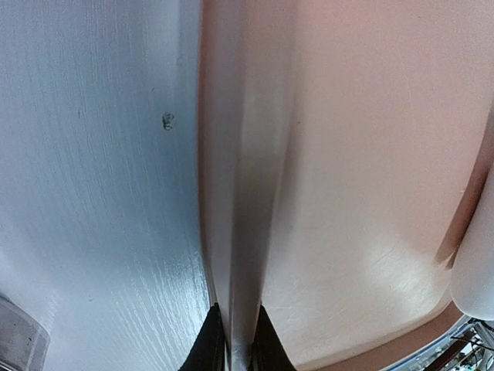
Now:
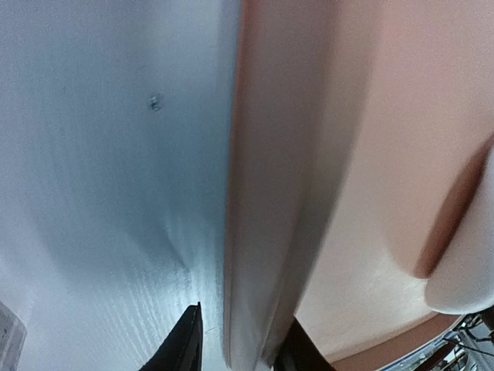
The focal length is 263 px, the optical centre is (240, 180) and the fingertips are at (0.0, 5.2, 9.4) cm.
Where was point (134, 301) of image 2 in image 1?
[154, 306]
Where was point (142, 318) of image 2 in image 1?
[162, 322]
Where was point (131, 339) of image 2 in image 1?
[152, 342]
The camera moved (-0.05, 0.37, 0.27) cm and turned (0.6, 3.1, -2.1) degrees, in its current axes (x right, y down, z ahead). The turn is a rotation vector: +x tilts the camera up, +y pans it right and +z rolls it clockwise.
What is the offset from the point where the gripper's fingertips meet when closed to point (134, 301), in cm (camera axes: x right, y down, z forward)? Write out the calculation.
In image 1: (154, 306)
Lens distortion: too large to triangulate
Estimated depth ≈ 9.8 cm
Right of the camera ≈ -4.5 cm
Down from the camera ≈ 5.1 cm
From the fingertips = (right, down, depth) − fingertips = (-4.5, 5.1, 9.8) − (0.0, 5.2, 9.4) = (-4.5, -0.1, 0.4) cm
Would closing now pinch that exact spot? maybe
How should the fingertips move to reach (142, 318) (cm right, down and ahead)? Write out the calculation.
In image 1: (162, 322)
Lens distortion: too large to triangulate
Estimated depth ≈ 10.6 cm
Right of the camera ≈ -4.6 cm
Down from the camera ≈ 6.5 cm
From the fingertips = (right, down, depth) − fingertips = (-4.6, 6.5, 10.6) − (0.0, 5.2, 9.4) = (-4.6, 1.3, 1.2) cm
Would closing now pinch that exact spot? maybe
